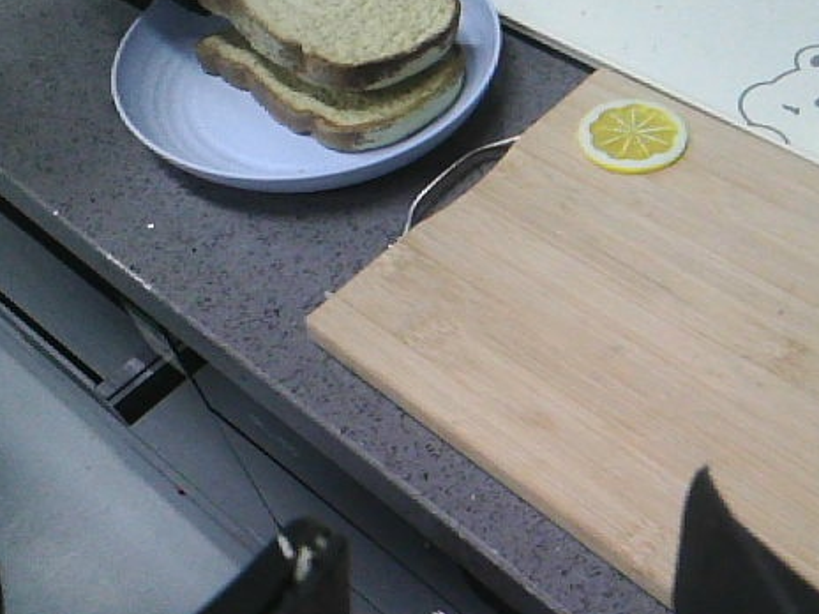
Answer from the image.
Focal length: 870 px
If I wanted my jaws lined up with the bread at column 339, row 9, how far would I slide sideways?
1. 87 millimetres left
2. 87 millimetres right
1. 87 millimetres left
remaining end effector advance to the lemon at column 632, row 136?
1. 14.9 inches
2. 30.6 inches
1. 14.9 inches
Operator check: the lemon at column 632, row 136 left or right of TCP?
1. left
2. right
2. right
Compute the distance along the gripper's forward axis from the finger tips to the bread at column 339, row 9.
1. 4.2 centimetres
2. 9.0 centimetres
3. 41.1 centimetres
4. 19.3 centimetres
3. 41.1 centimetres
